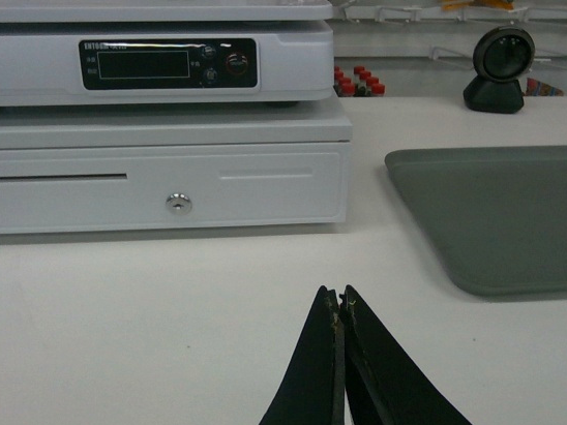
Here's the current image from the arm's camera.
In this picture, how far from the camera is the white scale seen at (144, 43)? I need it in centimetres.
31.5
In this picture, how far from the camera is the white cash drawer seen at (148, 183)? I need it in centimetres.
36.9
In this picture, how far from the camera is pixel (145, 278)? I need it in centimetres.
35.8
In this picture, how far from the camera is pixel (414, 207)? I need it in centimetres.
44.4
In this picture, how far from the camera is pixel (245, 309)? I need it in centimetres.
32.6
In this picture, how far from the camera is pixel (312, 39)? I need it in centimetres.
32.9
